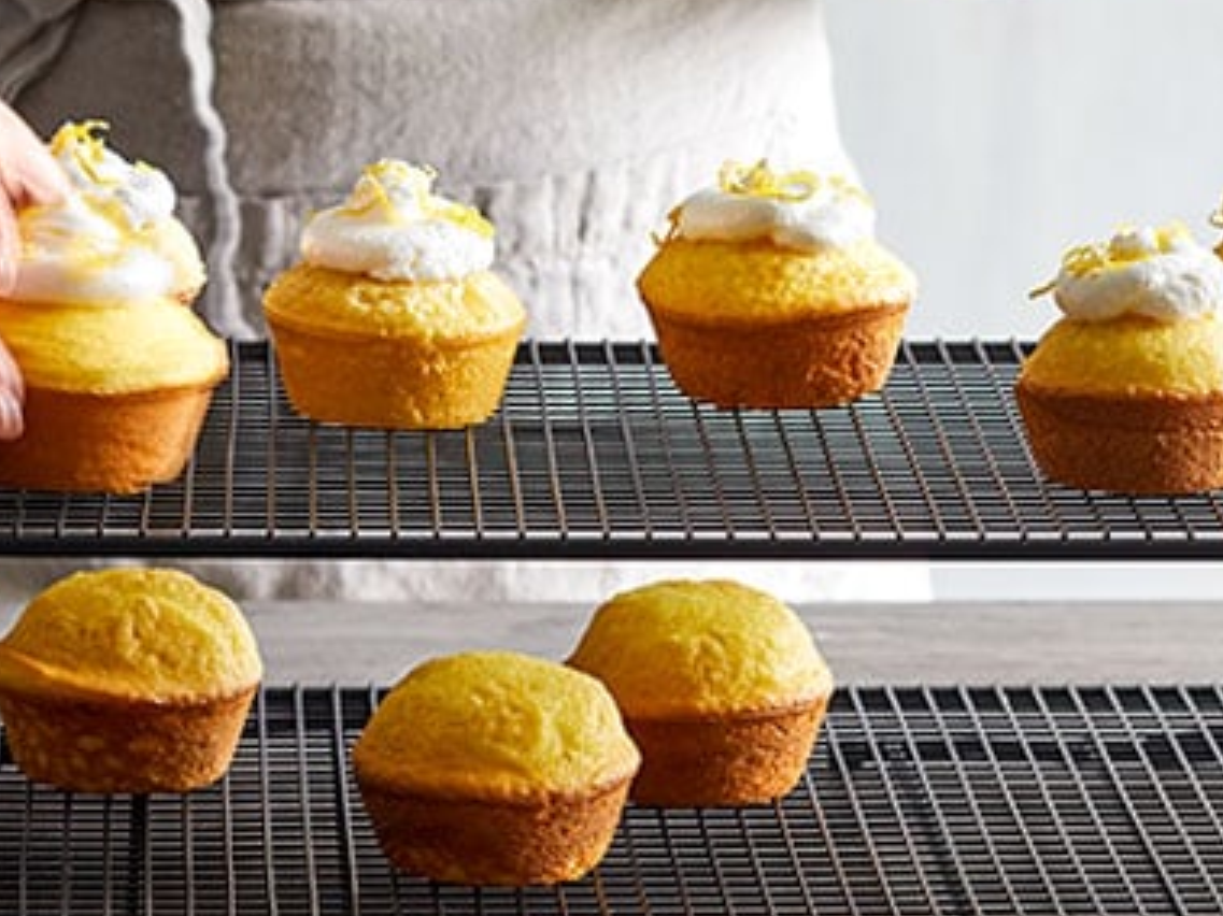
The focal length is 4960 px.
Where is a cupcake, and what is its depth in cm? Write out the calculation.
Location: (104, 330)
Edge pixels: (101, 124), (101, 488)
Size in the image = 488 − 124 = 364 px
True size ≈ 8.7 cm
Depth = focal length × true size / size in the image = 4960 × 8.7 / 364 = 118.5 cm
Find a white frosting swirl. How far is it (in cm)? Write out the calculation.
Location: (104, 230)
Edge pixels: (50, 149), (195, 295)
Size in the image = √((195 − 50)² + (295 − 149)²) = 206 px
True size ≈ 5.0 cm
Depth = focal length × true size / size in the image = 4960 × 5.0 / 206 = 120.4 cm
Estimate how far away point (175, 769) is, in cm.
122.1
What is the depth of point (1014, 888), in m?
1.20
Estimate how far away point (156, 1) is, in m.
1.47
